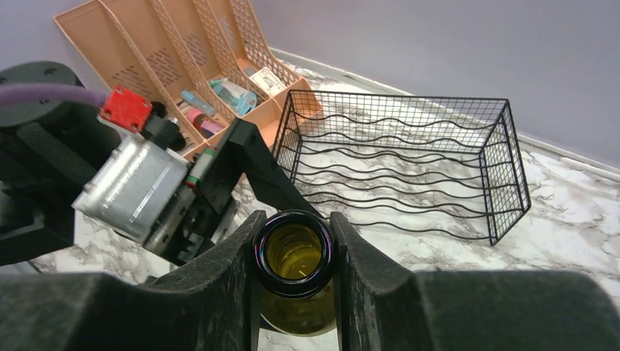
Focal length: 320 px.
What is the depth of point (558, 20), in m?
0.475
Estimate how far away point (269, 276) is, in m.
0.107
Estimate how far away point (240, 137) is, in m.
0.222
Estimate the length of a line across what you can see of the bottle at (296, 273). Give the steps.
Actual size ≈ 2.5 cm
Opposite edges: (258, 273), (333, 273)
Size in pixels = 333 - 258 = 75 px
